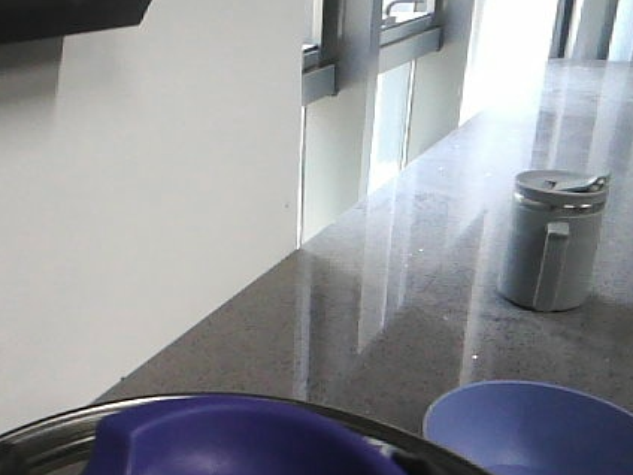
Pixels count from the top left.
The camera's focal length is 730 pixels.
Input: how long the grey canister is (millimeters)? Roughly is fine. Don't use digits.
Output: one hundred forty-three millimetres
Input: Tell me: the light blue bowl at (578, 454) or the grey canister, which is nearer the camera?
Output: the light blue bowl
